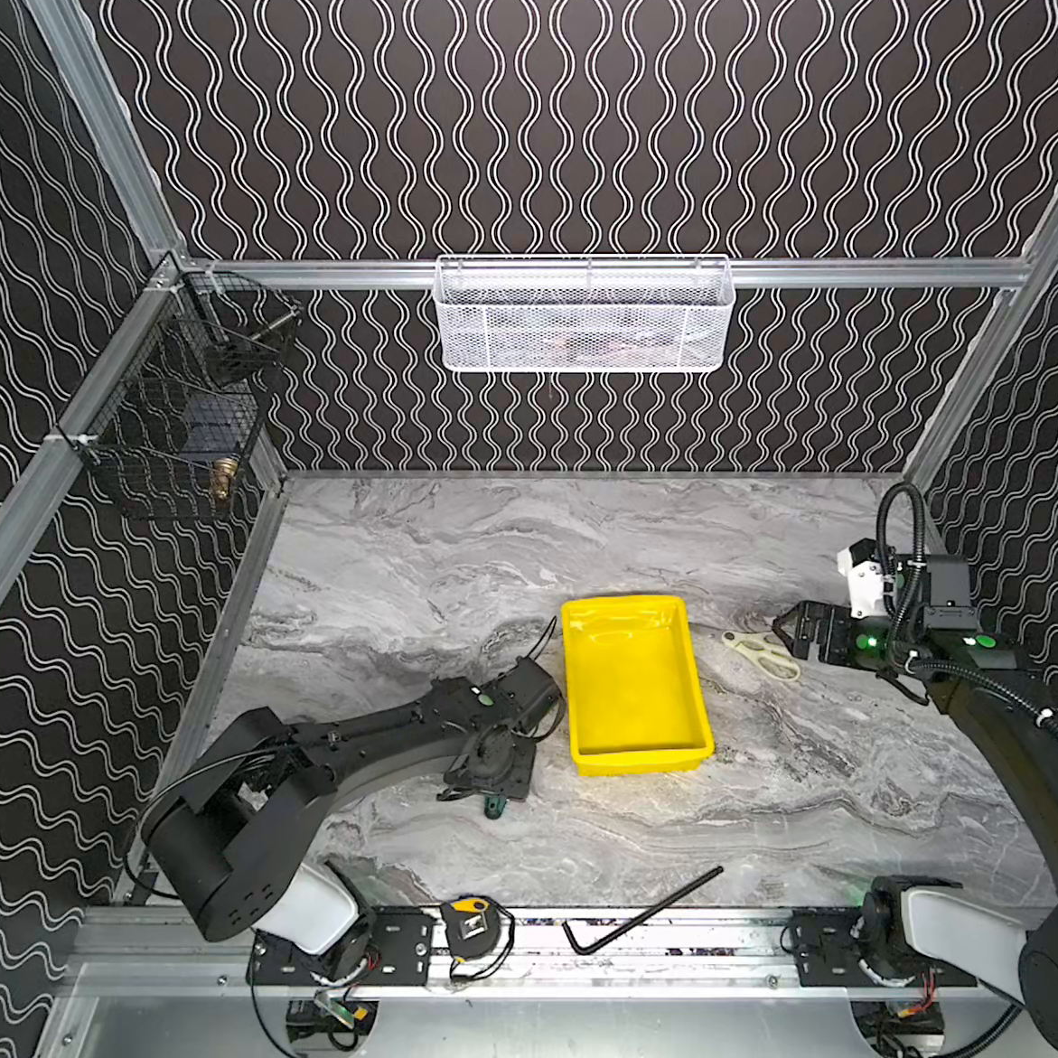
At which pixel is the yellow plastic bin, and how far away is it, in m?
(636, 696), 0.940 m
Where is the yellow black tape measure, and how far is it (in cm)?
(472, 922), 75.0 cm
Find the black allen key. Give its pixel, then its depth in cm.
(657, 906), 78.2 cm
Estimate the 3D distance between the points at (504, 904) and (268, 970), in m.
0.265
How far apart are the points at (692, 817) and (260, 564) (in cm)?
78.5
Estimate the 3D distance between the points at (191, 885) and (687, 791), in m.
0.606
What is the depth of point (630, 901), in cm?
79.3
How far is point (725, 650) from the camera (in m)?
1.005
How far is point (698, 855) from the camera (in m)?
0.823
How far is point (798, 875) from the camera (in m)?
0.814
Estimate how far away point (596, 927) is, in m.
0.782
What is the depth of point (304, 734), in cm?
49.1
